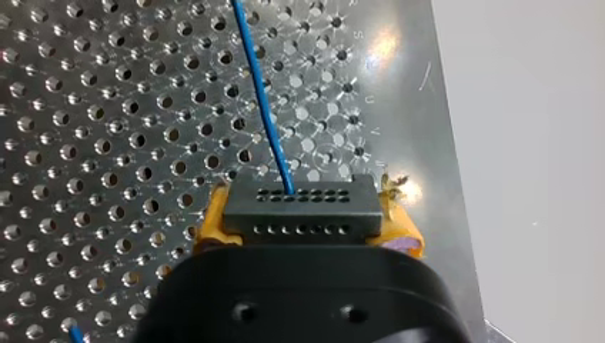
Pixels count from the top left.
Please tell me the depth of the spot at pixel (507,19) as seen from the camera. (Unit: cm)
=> 28.2
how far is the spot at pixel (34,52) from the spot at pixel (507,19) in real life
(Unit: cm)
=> 29.4
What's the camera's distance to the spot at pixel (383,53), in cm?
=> 26.8
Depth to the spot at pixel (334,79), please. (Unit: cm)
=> 26.6
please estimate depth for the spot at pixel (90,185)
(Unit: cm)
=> 25.4
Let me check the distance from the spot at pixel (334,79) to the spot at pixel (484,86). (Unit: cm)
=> 10.2
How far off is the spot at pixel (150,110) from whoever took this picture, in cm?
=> 25.6
